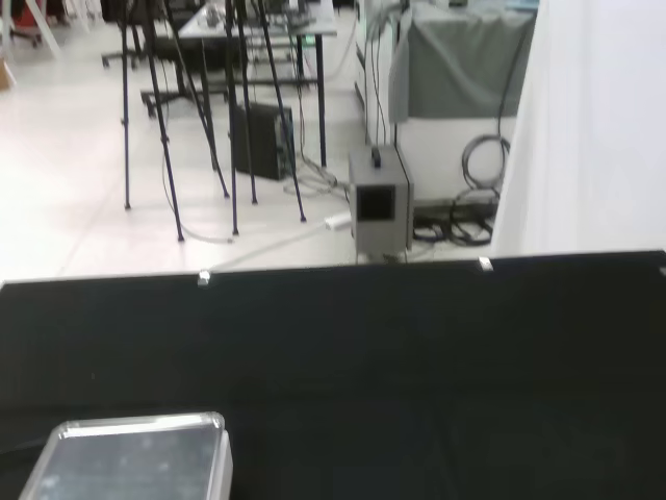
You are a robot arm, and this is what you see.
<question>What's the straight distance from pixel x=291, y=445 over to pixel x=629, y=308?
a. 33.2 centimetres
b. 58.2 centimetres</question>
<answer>b.</answer>
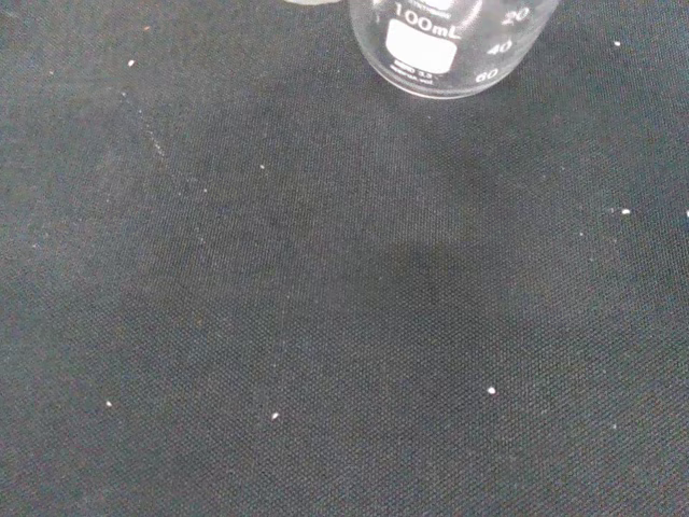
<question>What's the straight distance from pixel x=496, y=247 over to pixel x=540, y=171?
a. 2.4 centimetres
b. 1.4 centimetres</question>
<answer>a.</answer>
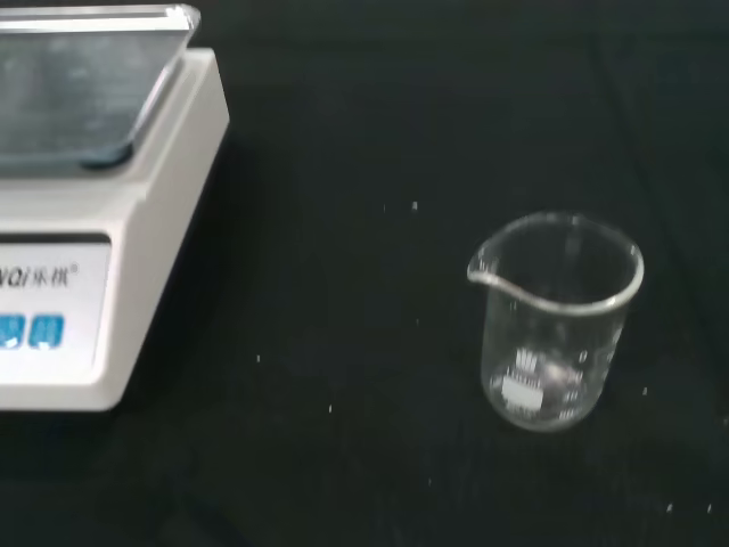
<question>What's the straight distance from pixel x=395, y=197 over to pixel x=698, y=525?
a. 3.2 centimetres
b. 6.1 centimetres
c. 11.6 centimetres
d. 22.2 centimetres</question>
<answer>d.</answer>
